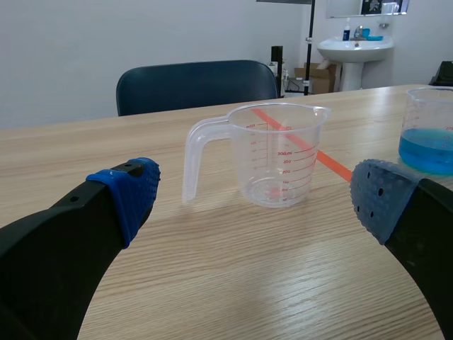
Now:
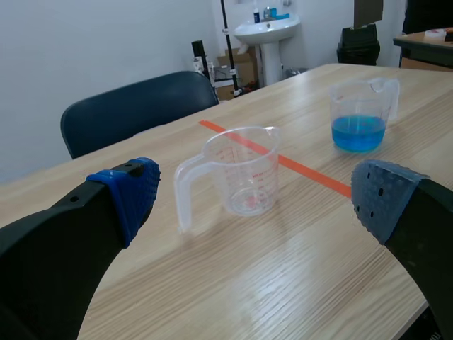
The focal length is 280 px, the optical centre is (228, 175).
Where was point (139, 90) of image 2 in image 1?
[201, 69]
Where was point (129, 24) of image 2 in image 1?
[216, 19]
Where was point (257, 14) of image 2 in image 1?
[348, 32]
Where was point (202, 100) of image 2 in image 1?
[262, 91]
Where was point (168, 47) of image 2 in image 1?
[248, 48]
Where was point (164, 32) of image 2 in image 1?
[248, 32]
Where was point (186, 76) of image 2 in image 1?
[251, 66]
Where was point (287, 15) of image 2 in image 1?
[381, 37]
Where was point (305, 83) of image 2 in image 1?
[383, 96]
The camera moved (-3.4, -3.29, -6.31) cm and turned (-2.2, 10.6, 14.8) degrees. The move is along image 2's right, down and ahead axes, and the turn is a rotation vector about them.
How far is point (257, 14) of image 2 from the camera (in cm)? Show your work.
Match in image 1: (348, 32)
Lens distortion: small
Without the rotation = (348, 32) rotated by (2.2, -10.6, -14.8) degrees = (253, 7)
Disparity in y = 7 - 14 = -7 px, too small to triangulate
Estimated depth ≈ 237.1 cm
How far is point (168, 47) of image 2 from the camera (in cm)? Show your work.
Match in image 1: (248, 48)
Lens distortion: small
Without the rotation = (248, 48) rotated by (2.2, -10.6, -14.8) degrees = (161, 39)
Disparity in y = 39 - 47 = -8 px, too small to triangulate
Estimated depth ≈ 209.9 cm
